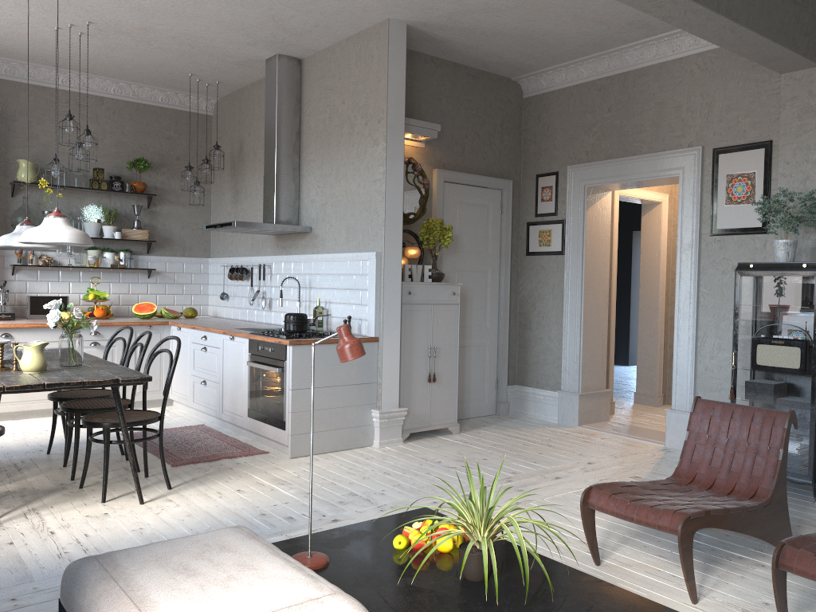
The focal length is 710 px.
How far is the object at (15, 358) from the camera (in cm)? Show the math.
Opposite edges: (14, 342), (16, 370)
Physical span ≈ 16.1 cm
Span in the image = √((16 - 14)² + (370 - 342)²) = 28 px
Depth = focal length × physical span / span in the image = 710 × 16.1 / 28 = 408.3 cm
